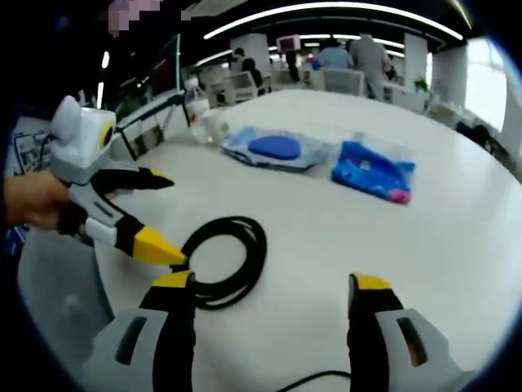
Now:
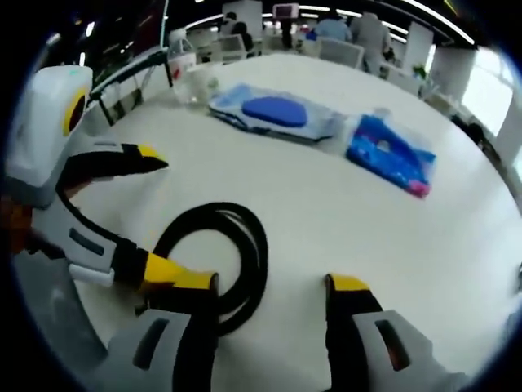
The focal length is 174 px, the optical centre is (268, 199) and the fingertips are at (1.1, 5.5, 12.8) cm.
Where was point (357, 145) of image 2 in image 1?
[341, 168]
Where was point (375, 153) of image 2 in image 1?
[357, 173]
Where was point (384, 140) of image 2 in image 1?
[365, 159]
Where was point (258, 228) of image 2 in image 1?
[258, 231]
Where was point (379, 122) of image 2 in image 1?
[357, 145]
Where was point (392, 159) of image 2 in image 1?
[373, 175]
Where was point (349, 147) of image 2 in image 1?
[332, 171]
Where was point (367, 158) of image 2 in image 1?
[349, 177]
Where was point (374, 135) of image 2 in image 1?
[356, 157]
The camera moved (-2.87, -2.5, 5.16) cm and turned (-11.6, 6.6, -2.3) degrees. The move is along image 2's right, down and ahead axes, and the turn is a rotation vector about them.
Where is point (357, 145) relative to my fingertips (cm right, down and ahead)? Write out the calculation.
In image 1: (341, 168)
Lens distortion: too large to triangulate
Estimated depth ≈ 19.5 cm
Right of the camera ≈ 11.4 cm
Down from the camera ≈ -6.9 cm
Offset = (right, down, depth) - fingertips = (11.4, -6.9, 19.5) - (1.1, 5.5, 12.8) = (10.3, -12.4, 6.7) cm
If I closed now, would that point be between the fingertips? no
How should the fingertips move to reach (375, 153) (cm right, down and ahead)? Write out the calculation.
In image 1: (357, 173)
Lens distortion: too large to triangulate
Estimated depth ≈ 19.0 cm
Right of the camera ≈ 13.9 cm
Down from the camera ≈ -6.0 cm
Offset = (right, down, depth) - fingertips = (13.9, -6.0, 19.0) - (1.1, 5.5, 12.8) = (12.8, -11.5, 6.2) cm
If I closed now, would that point be between the fingertips? no
